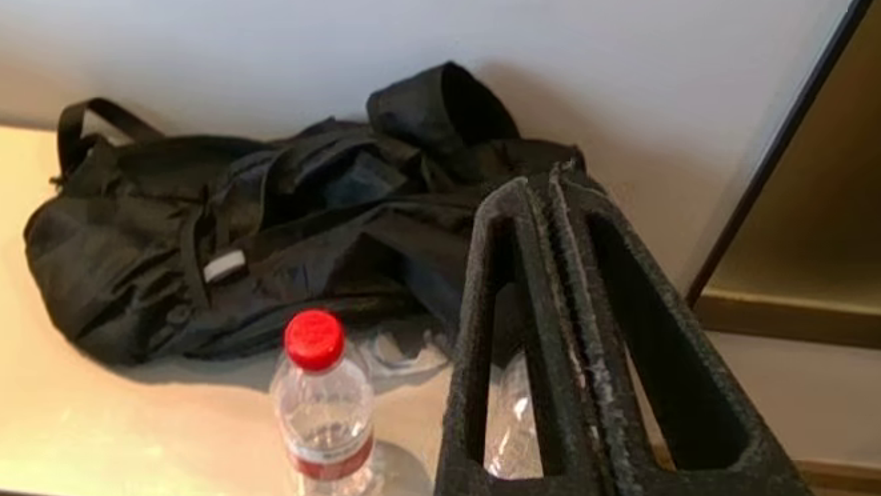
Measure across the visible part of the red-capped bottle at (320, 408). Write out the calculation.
Actual size ~ 5.9 cm
Opposite edges: (280, 419), (375, 394)
Size in the image = sqrt((375 - 280)**2 + (419 - 394)**2) = 98 px
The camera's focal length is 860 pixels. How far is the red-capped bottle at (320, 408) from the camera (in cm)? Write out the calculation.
Distance from the camera = focal length * actual size / size in the image = 860 * 5.9 / 98 = 51.8 cm
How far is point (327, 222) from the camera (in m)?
0.64
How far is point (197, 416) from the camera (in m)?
0.65
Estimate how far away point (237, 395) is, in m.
0.66
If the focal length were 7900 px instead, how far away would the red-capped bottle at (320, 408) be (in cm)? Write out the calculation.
Distance from the camera = focal length * actual size / size in the image = 7900 * 5.9 / 98 = 475.6 cm
